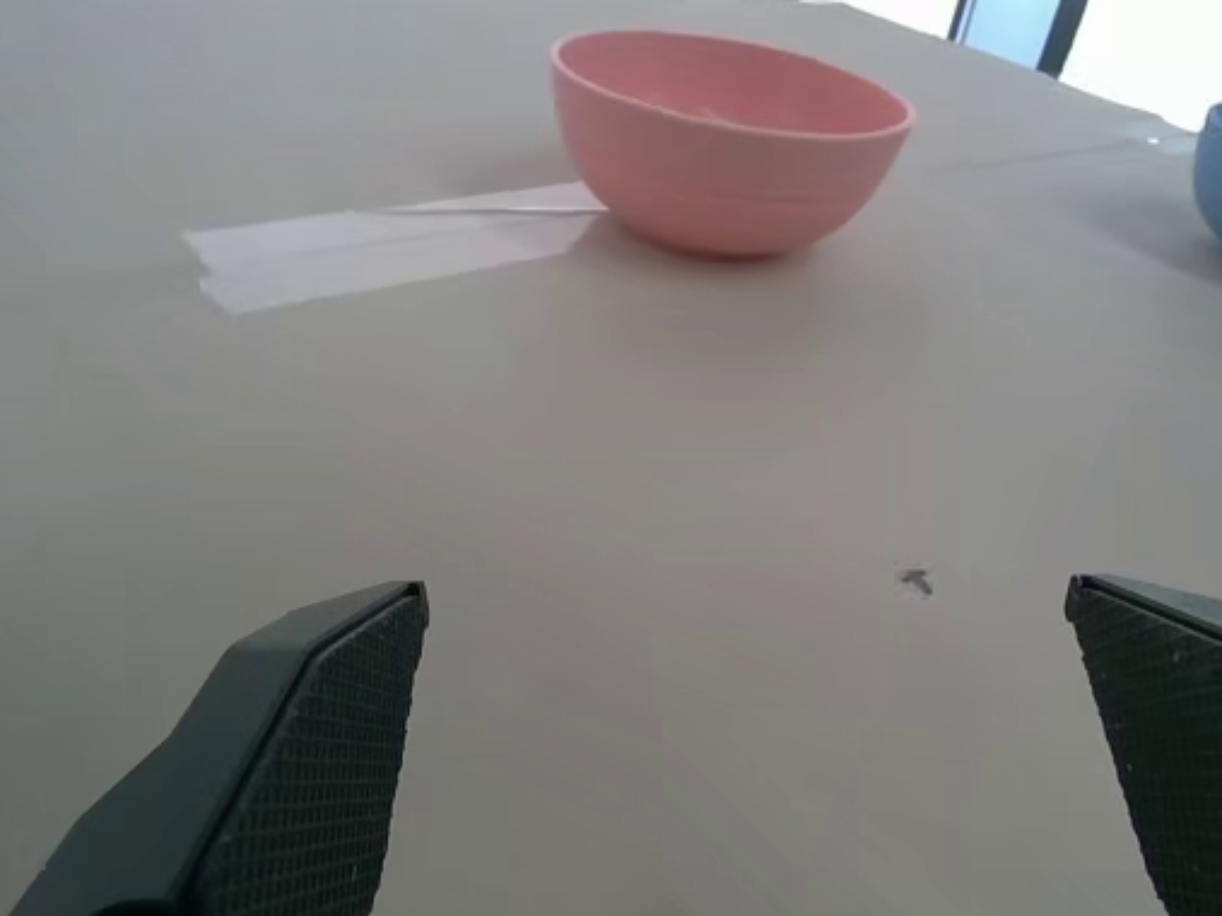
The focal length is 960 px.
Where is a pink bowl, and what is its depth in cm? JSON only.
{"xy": [724, 148], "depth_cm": 30.2}
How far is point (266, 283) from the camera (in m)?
0.30
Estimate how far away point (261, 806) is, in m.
0.06
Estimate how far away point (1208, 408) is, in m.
0.33
